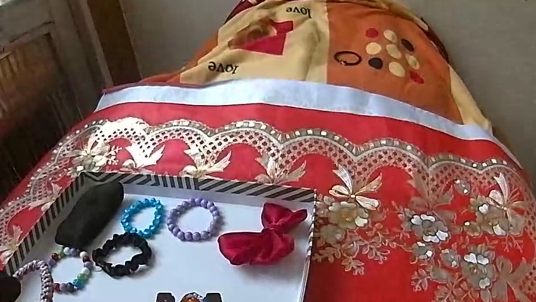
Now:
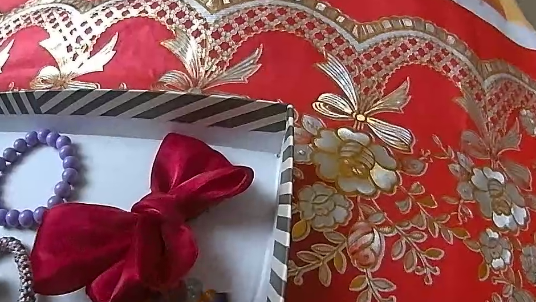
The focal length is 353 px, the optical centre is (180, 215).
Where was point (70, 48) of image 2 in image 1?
[203, 156]
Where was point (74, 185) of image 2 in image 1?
[219, 224]
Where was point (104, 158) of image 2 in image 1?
[231, 213]
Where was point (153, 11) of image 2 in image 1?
[250, 140]
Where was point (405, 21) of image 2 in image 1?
[381, 141]
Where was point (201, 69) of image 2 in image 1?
[275, 174]
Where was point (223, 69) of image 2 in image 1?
[286, 174]
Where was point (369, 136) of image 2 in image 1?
[356, 204]
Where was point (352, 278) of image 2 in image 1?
[343, 260]
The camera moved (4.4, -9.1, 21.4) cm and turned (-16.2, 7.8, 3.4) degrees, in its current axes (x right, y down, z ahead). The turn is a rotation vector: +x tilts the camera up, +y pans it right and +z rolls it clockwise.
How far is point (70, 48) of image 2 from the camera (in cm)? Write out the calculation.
Match in image 1: (203, 156)
Lens distortion: too large to triangulate
Depth ≈ 24.6 cm
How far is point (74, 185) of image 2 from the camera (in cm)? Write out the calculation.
Match in image 1: (219, 224)
Lens distortion: small
Without the rotation = (219, 224) rotated by (16.2, -7.8, -3.4) degrees = (168, 121)
Shift in x = 168 - 74 = 94 px
Pixels from centre = 168 - 180 = -12 px
Depth = (focal length × move right - pixels from centre × move ahead) / shift = (353 × 4.4 - (-12) × 21.4) / 94 = (1553.2 - (-256.8)) / 94 = 1810 / 94 = 19.3 cm
